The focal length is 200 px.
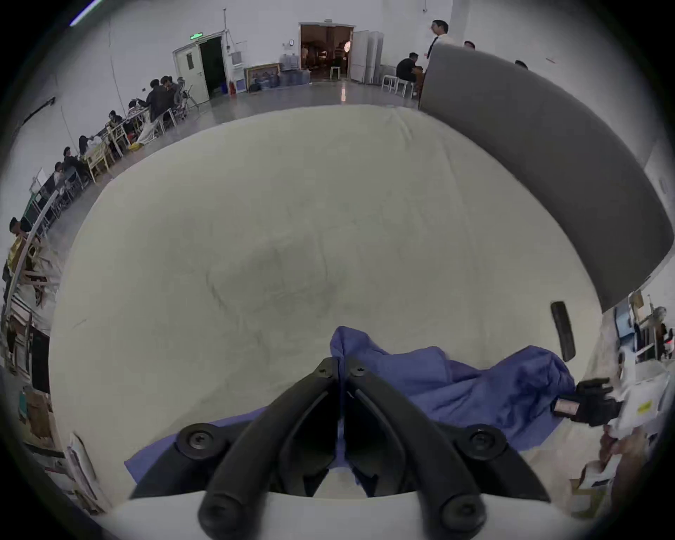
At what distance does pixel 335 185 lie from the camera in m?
0.498

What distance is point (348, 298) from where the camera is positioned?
1.108ft

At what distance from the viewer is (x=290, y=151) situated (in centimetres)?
58.6

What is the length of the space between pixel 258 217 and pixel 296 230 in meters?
0.099

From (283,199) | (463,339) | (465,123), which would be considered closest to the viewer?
(463,339)

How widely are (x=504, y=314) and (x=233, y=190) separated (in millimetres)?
739

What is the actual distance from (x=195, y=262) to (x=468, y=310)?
1.843 ft

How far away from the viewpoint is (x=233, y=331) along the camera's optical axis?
0.284 metres

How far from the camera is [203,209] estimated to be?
41.4 centimetres

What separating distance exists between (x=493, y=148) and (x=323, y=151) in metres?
0.828

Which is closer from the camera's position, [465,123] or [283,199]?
[283,199]

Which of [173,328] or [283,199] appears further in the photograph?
[283,199]

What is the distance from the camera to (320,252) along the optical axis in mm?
380

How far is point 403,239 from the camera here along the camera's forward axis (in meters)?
0.422

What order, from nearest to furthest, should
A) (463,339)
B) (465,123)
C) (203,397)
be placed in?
(203,397) → (463,339) → (465,123)

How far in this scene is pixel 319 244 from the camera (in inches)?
15.35

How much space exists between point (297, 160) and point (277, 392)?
0.606 metres

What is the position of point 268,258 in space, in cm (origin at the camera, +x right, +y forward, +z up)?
(-13.0, 36.0, 2.2)

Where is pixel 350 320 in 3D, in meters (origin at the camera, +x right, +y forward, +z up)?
(0.021, 0.318, -0.081)

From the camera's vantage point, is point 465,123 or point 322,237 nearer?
point 322,237

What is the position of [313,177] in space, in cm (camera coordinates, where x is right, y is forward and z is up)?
(-6.6, 50.9, 25.7)

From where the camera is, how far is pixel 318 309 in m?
0.322

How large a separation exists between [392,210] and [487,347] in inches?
14.91
